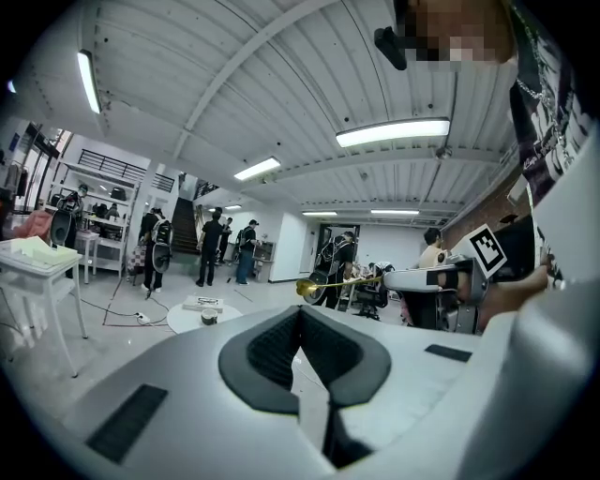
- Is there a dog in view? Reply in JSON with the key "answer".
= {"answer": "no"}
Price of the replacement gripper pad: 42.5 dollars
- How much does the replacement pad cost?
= The replacement pad costs 42.5 dollars.
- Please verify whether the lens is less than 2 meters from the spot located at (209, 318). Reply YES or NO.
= YES
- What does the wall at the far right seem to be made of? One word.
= Brick
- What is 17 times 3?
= 17 times 3 is 51.
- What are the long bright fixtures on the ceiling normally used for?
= Lighting the room
